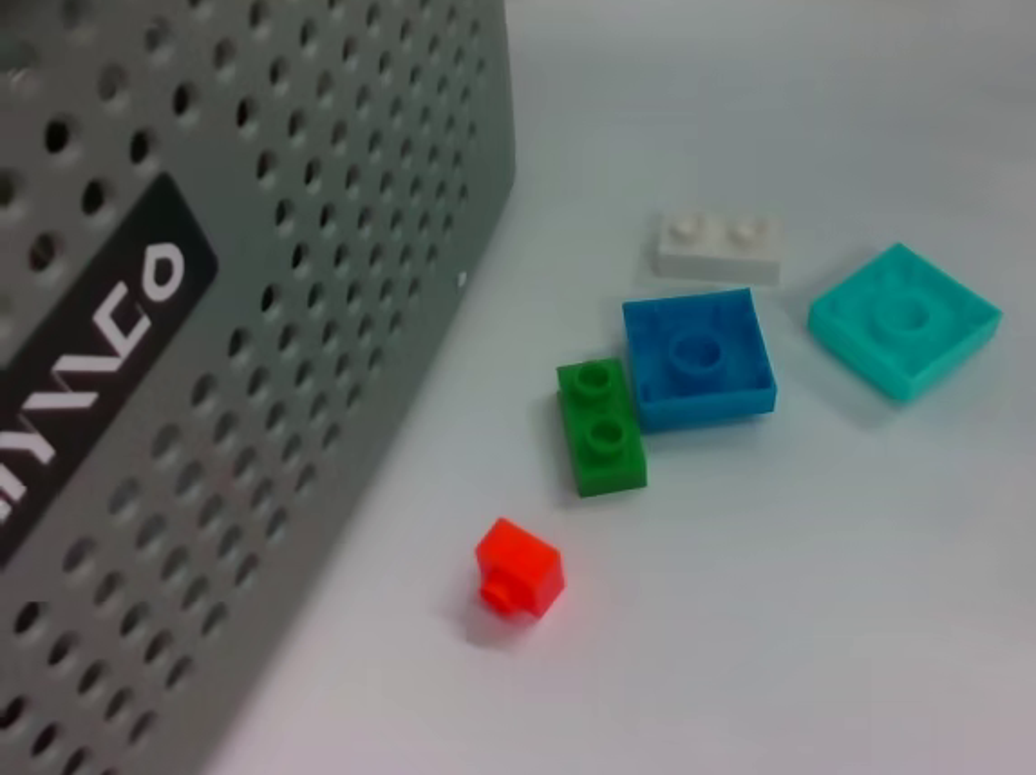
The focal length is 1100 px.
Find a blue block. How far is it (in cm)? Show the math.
Location: (897, 322)
Opposite edges: (846, 280), (958, 363)
Size in pixels = sqrt((958 - 846)**2 + (363 - 280)**2) = 139 px
Physical size ~ 3.2 cm
Depth = focal length * physical size / size in pixels = 1100 * 3.2 / 139 = 25.3 cm
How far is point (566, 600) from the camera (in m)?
0.23
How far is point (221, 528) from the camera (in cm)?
18.6
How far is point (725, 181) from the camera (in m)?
0.31
